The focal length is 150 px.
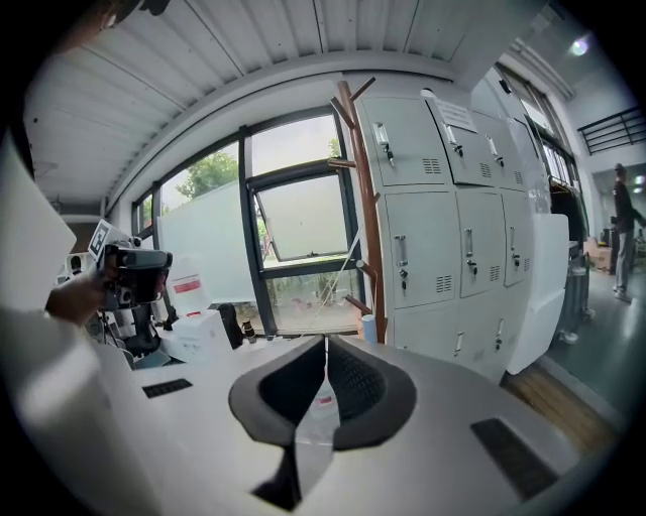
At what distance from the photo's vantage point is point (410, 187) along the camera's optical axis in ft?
1.588

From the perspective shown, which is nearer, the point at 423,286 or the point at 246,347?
the point at 423,286

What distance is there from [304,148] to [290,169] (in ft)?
0.975

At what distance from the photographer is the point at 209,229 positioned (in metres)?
1.400

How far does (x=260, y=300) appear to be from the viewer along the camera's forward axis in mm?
1339

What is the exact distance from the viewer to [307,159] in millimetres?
1265

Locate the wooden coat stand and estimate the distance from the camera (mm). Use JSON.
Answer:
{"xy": [367, 202], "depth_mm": 350}

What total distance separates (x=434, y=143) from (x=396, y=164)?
21.6 centimetres

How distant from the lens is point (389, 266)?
1.724ft

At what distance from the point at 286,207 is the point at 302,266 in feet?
1.941

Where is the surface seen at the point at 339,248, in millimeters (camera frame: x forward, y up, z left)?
(1505, 111, -146)

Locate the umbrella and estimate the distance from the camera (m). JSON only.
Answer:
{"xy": [370, 327], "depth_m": 0.355}

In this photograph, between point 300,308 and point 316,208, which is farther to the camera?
point 300,308

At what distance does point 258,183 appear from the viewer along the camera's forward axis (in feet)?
4.062

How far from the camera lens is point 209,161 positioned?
1.346m

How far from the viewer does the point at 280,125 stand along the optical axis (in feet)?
4.095

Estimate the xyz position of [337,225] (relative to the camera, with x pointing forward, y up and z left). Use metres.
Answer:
(1.432, 0.329, -0.121)

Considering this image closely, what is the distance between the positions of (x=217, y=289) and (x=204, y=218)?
31.84 inches
